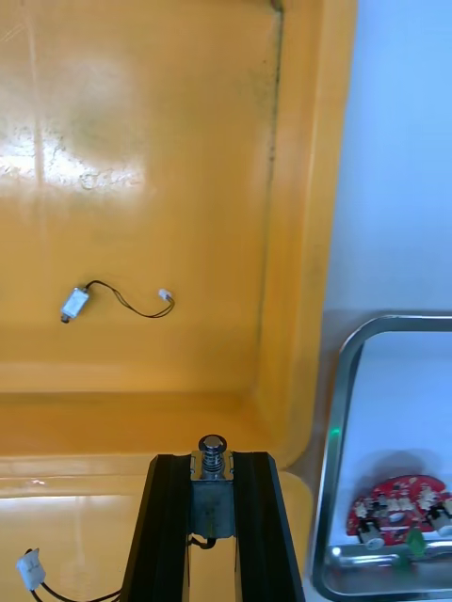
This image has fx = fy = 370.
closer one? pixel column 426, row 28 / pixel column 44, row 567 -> pixel column 426, row 28
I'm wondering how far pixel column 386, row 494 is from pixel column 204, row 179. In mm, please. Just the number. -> 293
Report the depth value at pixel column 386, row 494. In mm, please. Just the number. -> 306
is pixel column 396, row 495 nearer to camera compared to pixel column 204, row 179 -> No.
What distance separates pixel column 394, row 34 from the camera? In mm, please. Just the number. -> 239
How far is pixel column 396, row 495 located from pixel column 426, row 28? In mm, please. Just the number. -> 350
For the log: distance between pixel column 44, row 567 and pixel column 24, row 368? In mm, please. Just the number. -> 183
